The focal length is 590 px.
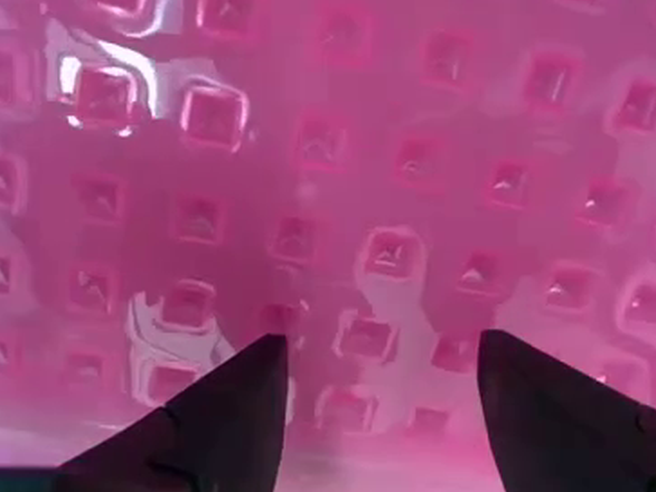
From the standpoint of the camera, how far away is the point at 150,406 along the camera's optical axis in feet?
0.390

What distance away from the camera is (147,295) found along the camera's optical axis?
0.111 metres

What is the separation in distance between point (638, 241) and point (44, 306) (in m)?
0.113

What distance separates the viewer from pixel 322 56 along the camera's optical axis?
0.315 ft

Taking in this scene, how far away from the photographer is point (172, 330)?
11.3 cm

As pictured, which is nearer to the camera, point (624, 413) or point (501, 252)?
point (624, 413)

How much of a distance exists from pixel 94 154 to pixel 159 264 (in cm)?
2.2

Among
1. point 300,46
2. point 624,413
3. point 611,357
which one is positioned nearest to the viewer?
point 624,413

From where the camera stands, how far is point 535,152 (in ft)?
0.337

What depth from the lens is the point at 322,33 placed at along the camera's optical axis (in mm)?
95

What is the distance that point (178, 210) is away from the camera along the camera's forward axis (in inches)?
4.13

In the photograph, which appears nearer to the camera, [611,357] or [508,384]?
[508,384]

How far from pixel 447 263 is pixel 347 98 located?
0.036 meters

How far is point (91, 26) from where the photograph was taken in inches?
3.68

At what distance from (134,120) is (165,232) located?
2.0 cm

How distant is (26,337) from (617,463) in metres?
0.104

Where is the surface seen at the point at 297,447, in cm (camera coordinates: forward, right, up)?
(12.5, -0.7, -4.3)

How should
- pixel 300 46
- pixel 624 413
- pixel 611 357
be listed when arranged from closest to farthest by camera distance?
1. pixel 624 413
2. pixel 300 46
3. pixel 611 357

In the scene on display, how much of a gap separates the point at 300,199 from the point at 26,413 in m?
0.073

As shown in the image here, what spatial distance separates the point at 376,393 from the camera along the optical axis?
121 millimetres

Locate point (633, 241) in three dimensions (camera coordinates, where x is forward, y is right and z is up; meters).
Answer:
(0.110, 0.058, 0.001)

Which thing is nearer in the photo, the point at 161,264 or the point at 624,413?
the point at 624,413

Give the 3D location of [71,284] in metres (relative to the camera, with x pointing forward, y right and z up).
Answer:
(0.110, -0.048, -0.007)
